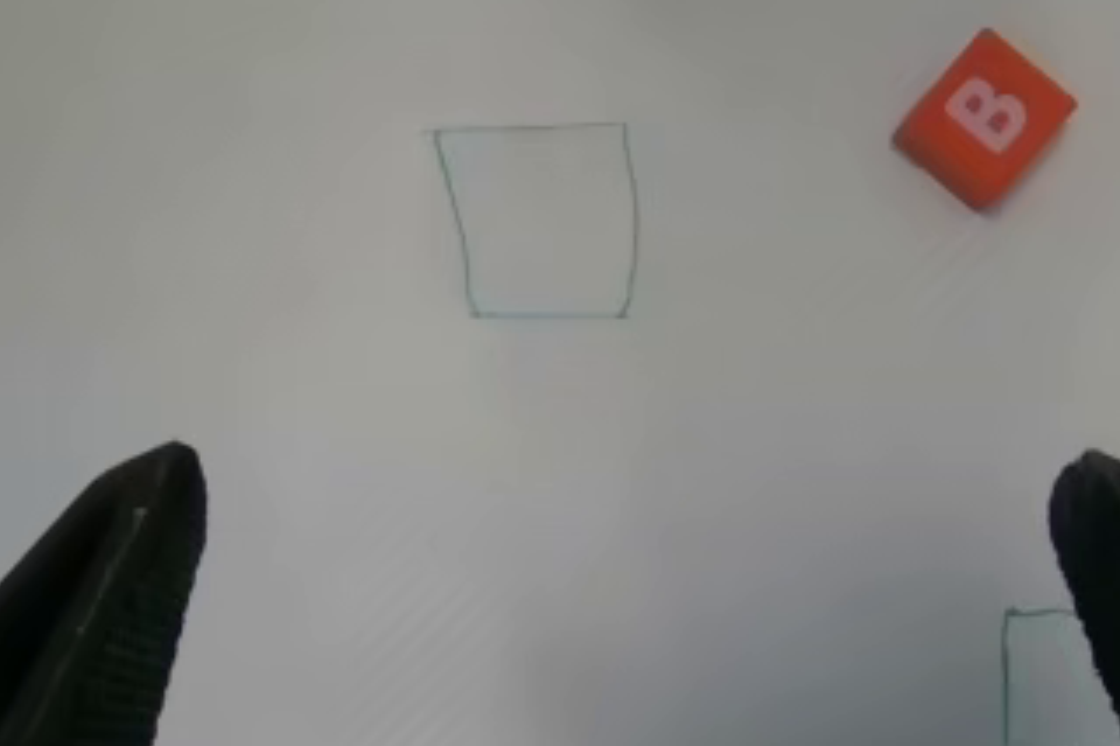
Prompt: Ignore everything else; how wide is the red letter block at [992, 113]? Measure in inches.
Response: 1.1

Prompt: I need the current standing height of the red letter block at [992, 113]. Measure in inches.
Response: 0.7

